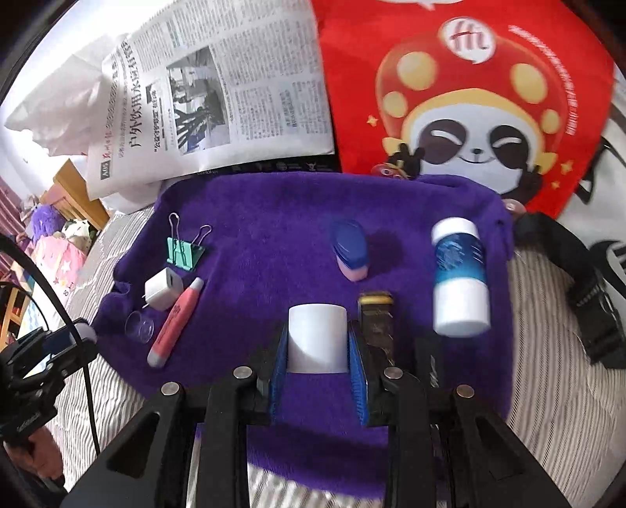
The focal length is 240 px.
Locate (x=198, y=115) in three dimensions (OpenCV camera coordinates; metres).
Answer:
(-0.115, -0.143, 0.176)

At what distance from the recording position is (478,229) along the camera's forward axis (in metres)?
0.148

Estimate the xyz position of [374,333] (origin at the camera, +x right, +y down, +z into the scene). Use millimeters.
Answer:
(34, 42, 141)

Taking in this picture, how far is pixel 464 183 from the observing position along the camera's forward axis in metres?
0.153

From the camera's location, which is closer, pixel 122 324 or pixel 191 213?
pixel 122 324

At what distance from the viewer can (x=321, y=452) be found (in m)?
0.115

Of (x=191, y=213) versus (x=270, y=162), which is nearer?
(x=270, y=162)

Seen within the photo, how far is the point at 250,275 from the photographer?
7.54 inches

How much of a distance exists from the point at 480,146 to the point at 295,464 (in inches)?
9.89

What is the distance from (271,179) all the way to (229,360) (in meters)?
0.156

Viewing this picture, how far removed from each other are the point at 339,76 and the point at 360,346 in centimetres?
17.4

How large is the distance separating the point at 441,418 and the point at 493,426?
2.0 centimetres

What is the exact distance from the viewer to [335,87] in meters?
0.142

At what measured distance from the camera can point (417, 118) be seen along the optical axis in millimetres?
137

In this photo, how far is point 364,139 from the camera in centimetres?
17.1

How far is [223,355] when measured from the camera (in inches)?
6.27

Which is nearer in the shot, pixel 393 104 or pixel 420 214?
pixel 393 104

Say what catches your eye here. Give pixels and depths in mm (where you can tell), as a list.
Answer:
- clear round cap [140,327]
- gold-and-black tube [376,317]: 146 mm
- white cylinder [318,338]: 102 mm
